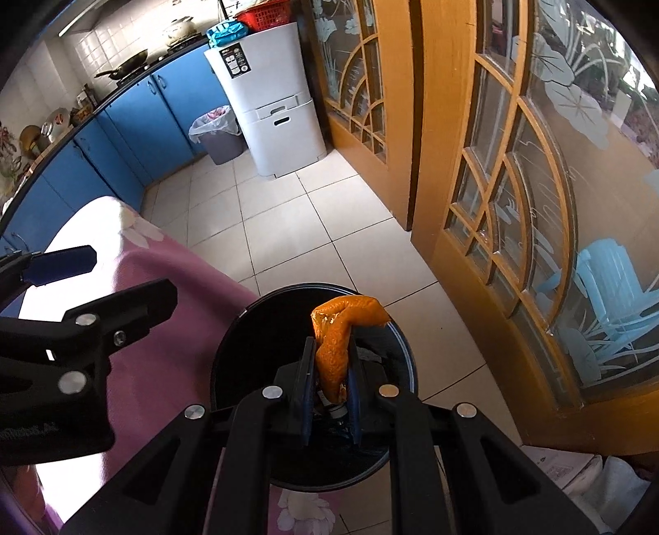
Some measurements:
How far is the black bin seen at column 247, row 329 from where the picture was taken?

Approx. 27.7 centimeters

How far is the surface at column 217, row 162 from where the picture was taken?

Approx. 127.2 centimeters

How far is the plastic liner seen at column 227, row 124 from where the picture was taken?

Approx. 108.5 centimeters

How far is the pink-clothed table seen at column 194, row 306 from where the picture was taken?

Approx. 24.1 centimeters

